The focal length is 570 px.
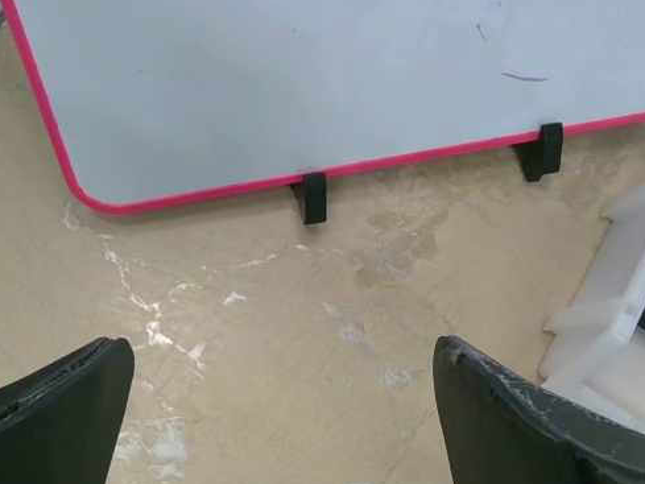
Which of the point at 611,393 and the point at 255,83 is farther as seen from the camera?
the point at 611,393

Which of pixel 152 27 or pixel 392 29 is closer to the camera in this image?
pixel 152 27

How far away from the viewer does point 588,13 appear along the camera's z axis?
1.038 ft

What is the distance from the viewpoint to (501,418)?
0.321 feet

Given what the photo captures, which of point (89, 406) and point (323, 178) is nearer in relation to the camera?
point (89, 406)

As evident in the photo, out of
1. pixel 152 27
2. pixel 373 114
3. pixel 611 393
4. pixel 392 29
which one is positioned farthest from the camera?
pixel 611 393

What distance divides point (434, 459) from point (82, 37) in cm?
29.5

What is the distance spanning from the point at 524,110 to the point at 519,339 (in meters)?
0.140

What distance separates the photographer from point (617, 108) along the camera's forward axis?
1.157ft

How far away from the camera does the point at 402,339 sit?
344 mm

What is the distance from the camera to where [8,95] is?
34.7cm

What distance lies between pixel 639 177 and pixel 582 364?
169mm

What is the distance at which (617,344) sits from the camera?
28.0 centimetres

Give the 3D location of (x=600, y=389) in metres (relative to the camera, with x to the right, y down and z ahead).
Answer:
(0.172, 0.092, 0.351)

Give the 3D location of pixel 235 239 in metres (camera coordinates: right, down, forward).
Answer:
(-0.053, -0.001, 0.345)

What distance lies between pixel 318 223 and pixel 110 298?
12.9 cm

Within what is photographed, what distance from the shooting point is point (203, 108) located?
0.300 metres

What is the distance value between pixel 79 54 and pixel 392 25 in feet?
0.517

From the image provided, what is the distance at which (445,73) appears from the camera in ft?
1.040

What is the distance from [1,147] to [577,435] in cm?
35.6

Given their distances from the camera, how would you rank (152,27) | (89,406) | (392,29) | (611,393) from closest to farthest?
(89,406)
(152,27)
(392,29)
(611,393)

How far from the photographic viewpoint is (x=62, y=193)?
1.105 ft

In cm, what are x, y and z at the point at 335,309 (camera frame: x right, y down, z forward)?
(0.8, 4.1, 34.3)
